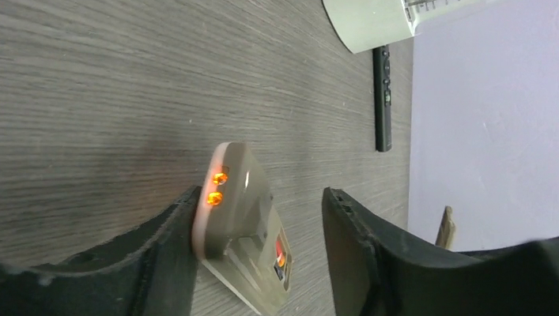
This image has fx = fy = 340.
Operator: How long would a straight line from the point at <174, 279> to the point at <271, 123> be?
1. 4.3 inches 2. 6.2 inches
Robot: 2. 6.2 inches
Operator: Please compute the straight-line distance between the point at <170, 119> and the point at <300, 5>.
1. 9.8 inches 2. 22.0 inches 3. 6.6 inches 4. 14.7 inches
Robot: 3. 6.6 inches
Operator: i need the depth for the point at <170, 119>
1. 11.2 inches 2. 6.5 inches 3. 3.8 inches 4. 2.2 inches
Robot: 2. 6.5 inches
